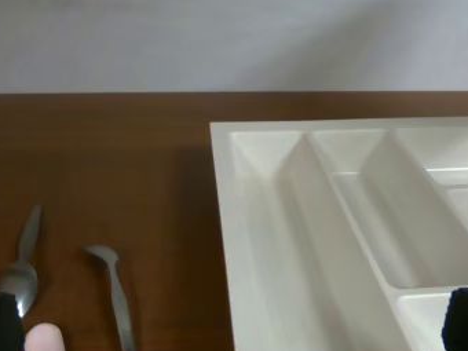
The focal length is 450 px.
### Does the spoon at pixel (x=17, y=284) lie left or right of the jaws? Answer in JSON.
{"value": "left"}

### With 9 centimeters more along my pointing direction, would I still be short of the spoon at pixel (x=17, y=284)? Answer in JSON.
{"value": true}

